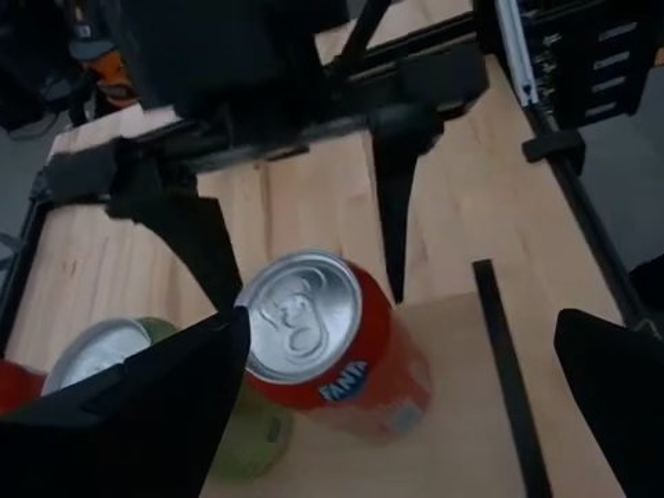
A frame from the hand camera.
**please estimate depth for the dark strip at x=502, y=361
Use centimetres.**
23.6 centimetres.

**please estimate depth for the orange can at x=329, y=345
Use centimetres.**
15.6 centimetres.

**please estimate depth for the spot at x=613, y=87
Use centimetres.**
61.4 centimetres.

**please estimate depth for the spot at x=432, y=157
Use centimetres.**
53.3 centimetres.

